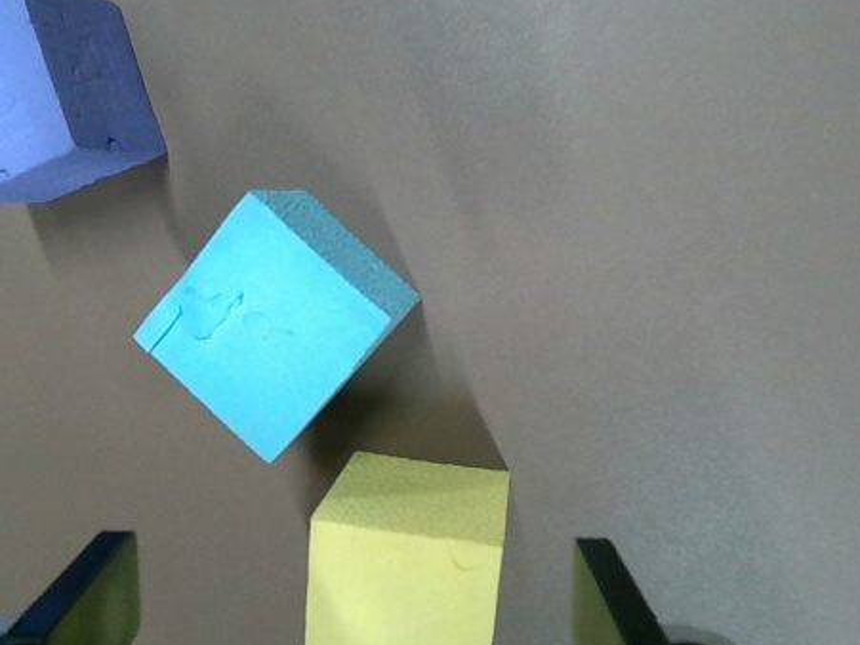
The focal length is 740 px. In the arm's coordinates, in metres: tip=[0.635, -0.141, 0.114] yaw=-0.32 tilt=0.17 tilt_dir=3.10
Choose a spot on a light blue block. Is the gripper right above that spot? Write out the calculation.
Light blue block: at (285, 306)
Where the gripper would land: (427, 417)
Error right in the picture ≈ -0.034 m
Error up in the picture ≈ 0.052 m
Picture right, in the arm's axes = (cos(yaw), sin(yaw)) = (cos(-0.32), sin(-0.32)) = (0.949, -0.315)
Picture up, in the arm's axes = (-sin(yaw), cos(yaw)) = (0.315, 0.949)
Move = error right × picture right + error up × picture up = -0.034 × (0.949, -0.315) + 0.052 × (0.315, 0.949) = (-0.016, 0.060) m
Goal = tip + move = (0.635, -0.141) + (-0.016, 0.060) = (0.619, -0.081) m
Distance to move = √((-0.016)² + 0.060²) = 0.062 m
Lined up (within 0.02 m)? 0.062 ≥ 0.02, so no
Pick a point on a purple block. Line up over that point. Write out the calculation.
Purple block: at (8, 73)
Where the gripper would land: (427, 417)
Error right in the picture ≈ -0.121 m
Error up in the picture ≈ 0.123 m
Picture right, in the arm's axes = (cos(yaw), sin(yaw)) = (cos(-0.32), sin(-0.32)) = (0.949, -0.315)
Picture up, in the arm's axes = (-sin(yaw), cos(yaw)) = (0.315, 0.949)
Move = error right × picture right + error up × picture up = -0.121 × (0.949, -0.315) + 0.123 × (0.315, 0.949) = (-0.076, 0.155) m
Goal = tip + move = (0.635, -0.141) + (-0.076, 0.155) = (0.559, 0.014) m
Distance to move = √((-0.076)² + 0.155²) = 0.173 m
Lined up already (within 0.02 m)? 0.173 ≥ 0.02, so no
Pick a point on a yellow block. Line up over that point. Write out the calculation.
Yellow block: at (407, 531)
Where the gripper would land: (427, 417)
Error right in the picture ≈ 0.002 m
Error up in the picture ≈ -0.018 m
Picture right, in the arm's axes = (cos(yaw), sin(yaw)) = (cos(-0.32), sin(-0.32)) = (0.949, -0.315)
Picture up, in the arm's axes = (-sin(yaw), cos(yaw)) = (0.315, 0.949)
Move = error right × picture right + error up × picture up = 0.002 × (0.949, -0.315) + (-0.018) × (0.315, 0.949) = (-0.004, -0.018) m
Goal = tip + move = (0.635, -0.141) + (-0.004, -0.018) = (0.631, -0.159) m
Distance to move = √((-0.004)² + (-0.018)²) = 0.018 m
Lined up already (within 0.02 m)? 0.018 < 0.02, so yes
